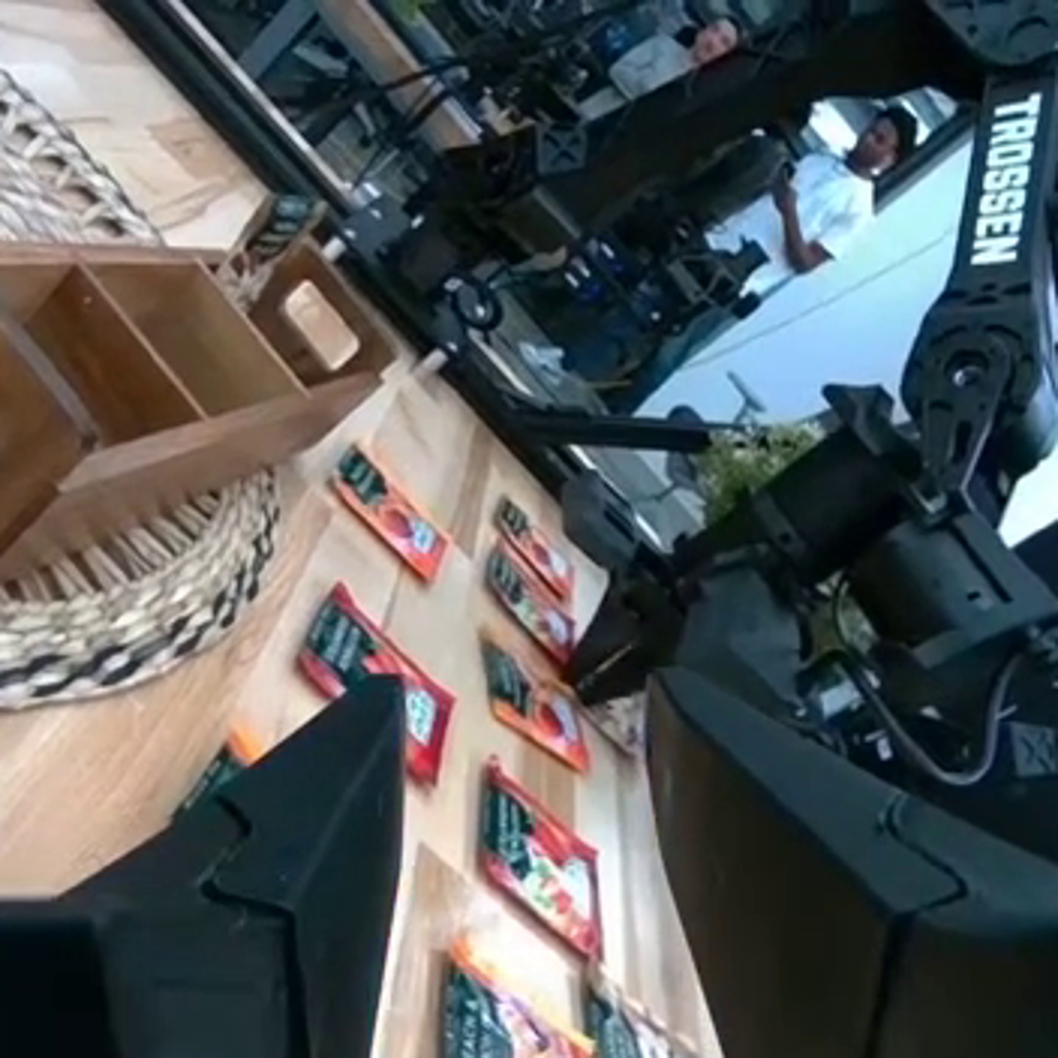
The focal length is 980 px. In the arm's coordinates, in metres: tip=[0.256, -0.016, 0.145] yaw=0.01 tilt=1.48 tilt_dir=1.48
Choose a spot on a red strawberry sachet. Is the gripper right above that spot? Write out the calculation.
Red strawberry sachet: pixel (350, 650)
Where the gripper would land: left of the picture
Error right in the picture ≈ 0.079 m
Error up in the picture ≈ 0.242 m
Picture right, in the arm's axes = (cos(yaw), sin(yaw)) = (cos(0.01), sin(0.01)) = (1.000, 0.010)
Picture up, in the arm's axes = (-sin(yaw), cos(yaw)) = (-0.010, 1.000)
Move = error right × picture right + error up × picture up = 0.079 × (1.000, 0.010) + 0.242 × (-0.010, 1.000) = (0.077, 0.243) m
New position = tip + move = (0.256, -0.016) + (0.077, 0.243) = (0.333, 0.227) m
Length of the move = √(0.077² + 0.243²) = 0.255 m
Lined up (within 0.02 m)? 0.255 ≥ 0.02, so no
